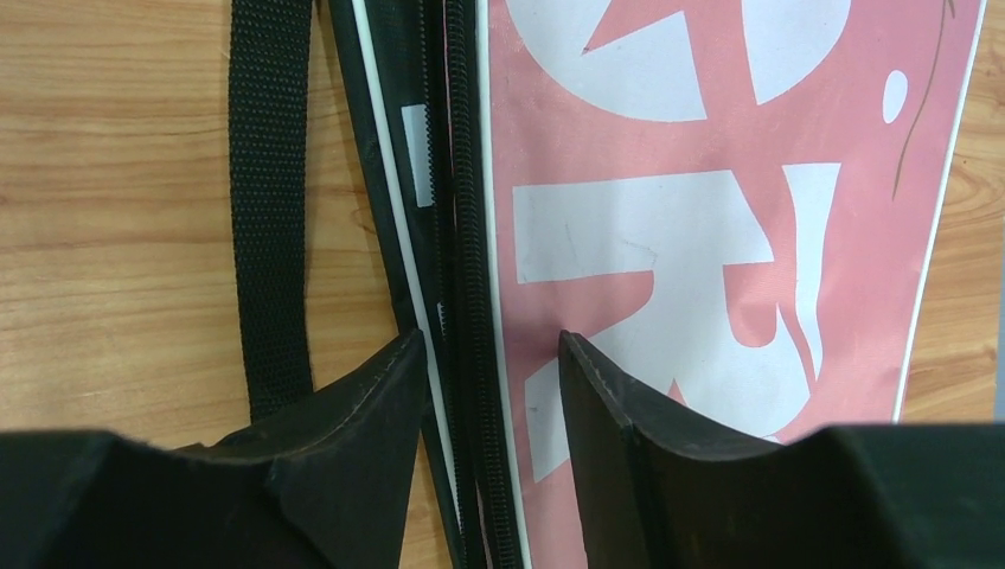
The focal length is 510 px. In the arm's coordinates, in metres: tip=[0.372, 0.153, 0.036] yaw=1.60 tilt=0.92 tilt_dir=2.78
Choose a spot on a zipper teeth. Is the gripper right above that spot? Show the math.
Zipper teeth: pixel (479, 346)
Going straight down, the gripper lands at: (477, 343)
Error right in the image ≈ 0.001 m
Error up in the image ≈ -0.001 m
Image right, in the arm's axes = (cos(yaw), sin(yaw)) = (cos(1.60), sin(1.60)) = (-0.029, 1.000)
Image up, in the arm's axes = (-sin(yaw), cos(yaw)) = (-1.000, -0.029)
Move = error right × image right + error up × image up = 0.001 × (-0.029, 1.000) + (-0.001) × (-1.000, -0.029) = (0.001, 0.001) m
Target = tip + move = (0.372, 0.153) + (0.001, 0.001) = (0.373, 0.154) m
Distance to move = √(0.001² + 0.001²) = 0.001 m
Lined up (within 0.02 m)? 0.001 < 0.02, so yes
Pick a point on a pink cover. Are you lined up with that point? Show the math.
Pink cover: pixel (723, 130)
Going straight down, the gripper lands at: (477, 343)
Error right in the image ≈ 0.088 m
Error up in the image ≈ 0.067 m
Image right, in the arm's axes = (cos(yaw), sin(yaw)) = (cos(1.60), sin(1.60)) = (-0.029, 1.000)
Image up, in the arm's axes = (-sin(yaw), cos(yaw)) = (-1.000, -0.029)
Move = error right × image right + error up × image up = 0.088 × (-0.029, 1.000) + 0.067 × (-1.000, -0.029) = (-0.070, 0.086) m
Target = tip + move = (0.372, 0.153) + (-0.070, 0.086) = (0.302, 0.239) m
Distance to move = √((-0.070)² + 0.086²) = 0.111 m
Lined up (within 0.02 m)? 0.111 ≥ 0.02, so no
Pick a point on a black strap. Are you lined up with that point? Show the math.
Black strap: pixel (270, 23)
Going straight down, the gripper lands at: (477, 343)
Error right in the image ≈ -0.052 m
Error up in the image ≈ 0.088 m
Image right, in the arm's axes = (cos(yaw), sin(yaw)) = (cos(1.60), sin(1.60)) = (-0.029, 1.000)
Image up, in the arm's axes = (-sin(yaw), cos(yaw)) = (-1.000, -0.029)
Move = error right × image right + error up × image up = -0.052 × (-0.029, 1.000) + 0.088 × (-1.000, -0.029) = (-0.086, -0.055) m
Target = tip + move = (0.372, 0.153) + (-0.086, -0.055) = (0.286, 0.098) m
Distance to move = √((-0.086)² + (-0.055)²) = 0.102 m
Lined up (within 0.02 m)? 0.102 ≥ 0.02, so no
